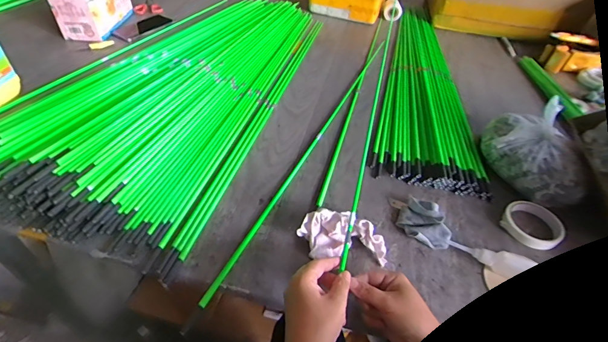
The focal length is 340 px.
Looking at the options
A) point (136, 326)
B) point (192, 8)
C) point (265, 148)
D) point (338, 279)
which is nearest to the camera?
point (338, 279)

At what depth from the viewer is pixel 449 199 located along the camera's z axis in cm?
59.3

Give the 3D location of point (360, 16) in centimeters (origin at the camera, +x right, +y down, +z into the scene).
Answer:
(16.8, -45.9, 102.4)

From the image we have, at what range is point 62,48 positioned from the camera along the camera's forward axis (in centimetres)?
85.9

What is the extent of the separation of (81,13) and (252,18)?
0.418 m

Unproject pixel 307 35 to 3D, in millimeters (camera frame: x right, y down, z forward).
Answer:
(9, -379, 968)

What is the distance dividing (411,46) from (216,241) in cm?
72.4

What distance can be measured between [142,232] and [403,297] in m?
0.374

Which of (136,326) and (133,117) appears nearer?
(133,117)

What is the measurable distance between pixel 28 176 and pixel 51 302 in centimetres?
44.2

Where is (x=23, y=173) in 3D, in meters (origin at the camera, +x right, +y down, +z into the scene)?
(-0.432, 0.004, 0.532)

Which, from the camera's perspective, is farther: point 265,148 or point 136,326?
point 136,326

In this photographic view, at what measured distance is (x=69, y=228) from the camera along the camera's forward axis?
0.492m

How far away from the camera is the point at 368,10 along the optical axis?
3.296 ft

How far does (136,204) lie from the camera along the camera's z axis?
1.768 feet

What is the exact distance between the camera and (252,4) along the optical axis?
1041mm

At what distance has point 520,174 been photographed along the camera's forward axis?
1.929ft

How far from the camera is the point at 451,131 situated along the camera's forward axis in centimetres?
66.9

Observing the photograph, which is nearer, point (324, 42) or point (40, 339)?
point (324, 42)

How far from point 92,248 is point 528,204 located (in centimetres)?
67.3

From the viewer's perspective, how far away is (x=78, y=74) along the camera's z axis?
2.553 ft

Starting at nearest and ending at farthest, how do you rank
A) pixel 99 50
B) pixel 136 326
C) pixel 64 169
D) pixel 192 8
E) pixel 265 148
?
1. pixel 64 169
2. pixel 265 148
3. pixel 99 50
4. pixel 136 326
5. pixel 192 8

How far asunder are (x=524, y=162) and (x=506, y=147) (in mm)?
39
